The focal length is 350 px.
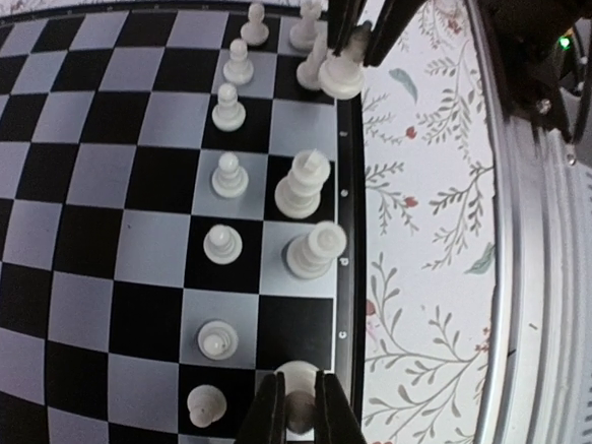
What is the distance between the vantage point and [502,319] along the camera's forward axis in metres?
0.169

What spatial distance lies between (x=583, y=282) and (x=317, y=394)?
22.0 centimetres

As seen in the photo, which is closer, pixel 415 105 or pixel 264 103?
pixel 264 103

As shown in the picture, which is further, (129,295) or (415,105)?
(415,105)

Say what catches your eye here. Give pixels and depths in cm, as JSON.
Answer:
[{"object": "metal rail", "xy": [544, 274], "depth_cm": 18.1}]

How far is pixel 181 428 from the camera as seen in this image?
0.399 feet

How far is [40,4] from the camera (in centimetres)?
18.4

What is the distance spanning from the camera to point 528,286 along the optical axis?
177mm

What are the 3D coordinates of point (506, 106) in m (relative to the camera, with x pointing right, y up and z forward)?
(0.153, 0.083, 0.210)

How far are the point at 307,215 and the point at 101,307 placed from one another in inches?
3.86

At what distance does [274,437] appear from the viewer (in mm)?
68

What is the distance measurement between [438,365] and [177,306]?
0.131 meters

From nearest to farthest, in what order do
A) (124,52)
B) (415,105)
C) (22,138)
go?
1. (22,138)
2. (124,52)
3. (415,105)

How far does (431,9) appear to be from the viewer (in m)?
0.228

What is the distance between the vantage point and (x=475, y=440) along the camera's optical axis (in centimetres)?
15.0

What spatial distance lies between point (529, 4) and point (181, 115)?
0.884 ft

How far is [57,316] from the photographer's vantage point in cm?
12.5

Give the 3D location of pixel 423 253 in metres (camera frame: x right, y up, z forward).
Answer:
(0.067, -0.017, 0.174)
